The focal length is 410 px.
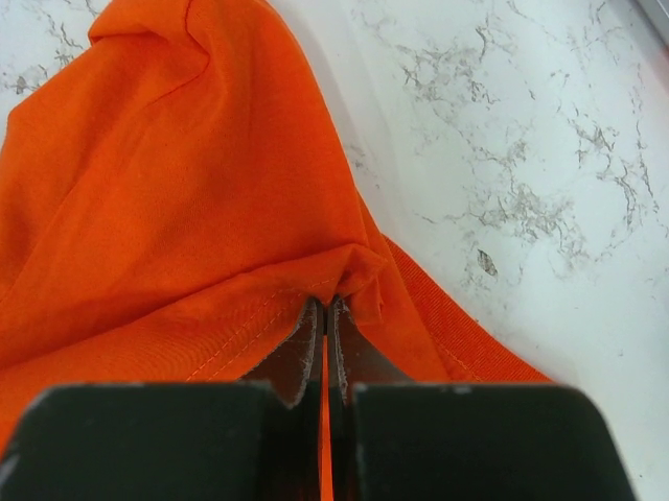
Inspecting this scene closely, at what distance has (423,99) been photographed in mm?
172

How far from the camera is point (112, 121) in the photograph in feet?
0.512

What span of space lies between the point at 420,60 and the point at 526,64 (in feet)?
0.151

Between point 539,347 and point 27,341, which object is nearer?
point 27,341

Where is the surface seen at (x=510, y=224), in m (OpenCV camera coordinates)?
(0.076, -0.011, 0.174)

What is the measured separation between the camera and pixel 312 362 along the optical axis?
89mm

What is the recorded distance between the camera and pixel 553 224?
0.175m

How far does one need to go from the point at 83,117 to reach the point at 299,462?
154 mm

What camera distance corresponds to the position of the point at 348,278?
0.156m

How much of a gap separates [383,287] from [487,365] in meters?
0.055

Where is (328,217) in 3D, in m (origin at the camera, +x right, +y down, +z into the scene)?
(-0.001, -0.013, 0.157)

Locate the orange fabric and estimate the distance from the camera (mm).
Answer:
[157, 158], 155 mm

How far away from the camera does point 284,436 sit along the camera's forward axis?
47mm

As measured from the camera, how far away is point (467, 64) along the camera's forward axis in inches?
6.80

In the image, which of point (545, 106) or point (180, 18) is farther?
point (545, 106)

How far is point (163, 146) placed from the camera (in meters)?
0.155

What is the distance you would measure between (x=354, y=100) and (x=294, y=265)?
0.243 feet
